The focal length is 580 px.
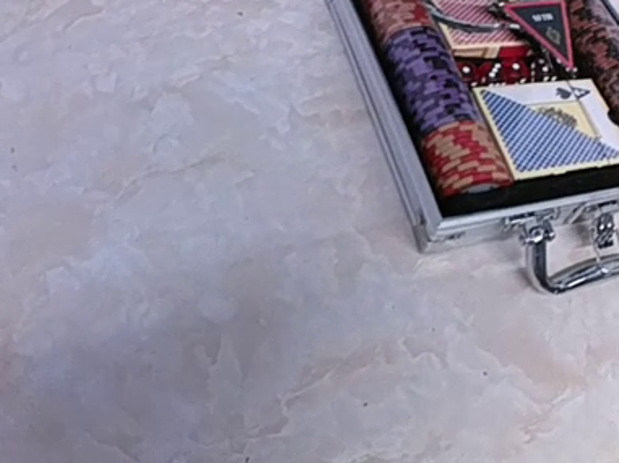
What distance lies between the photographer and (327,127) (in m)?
0.327

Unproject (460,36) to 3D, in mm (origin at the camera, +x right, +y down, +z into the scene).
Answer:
(94, -122, 338)

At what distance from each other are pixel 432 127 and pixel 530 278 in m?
0.093

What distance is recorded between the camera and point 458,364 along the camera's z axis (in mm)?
269

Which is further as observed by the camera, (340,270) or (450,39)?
(450,39)

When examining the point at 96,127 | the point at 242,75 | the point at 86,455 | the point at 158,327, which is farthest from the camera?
the point at 242,75

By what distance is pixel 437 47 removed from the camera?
305 mm

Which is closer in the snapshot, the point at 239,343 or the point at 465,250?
the point at 239,343

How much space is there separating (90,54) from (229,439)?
252 mm

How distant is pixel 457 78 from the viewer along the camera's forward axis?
29.6cm

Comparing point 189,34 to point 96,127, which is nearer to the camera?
point 96,127

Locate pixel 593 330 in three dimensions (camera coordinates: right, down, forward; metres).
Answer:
(0.153, 0.053, 0.281)

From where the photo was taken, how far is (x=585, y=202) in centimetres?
28.0

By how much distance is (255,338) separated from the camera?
268 millimetres

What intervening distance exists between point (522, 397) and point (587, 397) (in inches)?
1.50

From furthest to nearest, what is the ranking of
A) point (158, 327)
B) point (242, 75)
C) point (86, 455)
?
point (242, 75) → point (158, 327) → point (86, 455)

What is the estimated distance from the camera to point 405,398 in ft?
0.850

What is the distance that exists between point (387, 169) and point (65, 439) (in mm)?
218

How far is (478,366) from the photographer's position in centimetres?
26.9

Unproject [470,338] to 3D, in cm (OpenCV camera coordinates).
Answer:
(8.0, 5.3, 27.5)

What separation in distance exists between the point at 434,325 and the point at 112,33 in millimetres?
273

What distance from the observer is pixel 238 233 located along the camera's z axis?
292mm
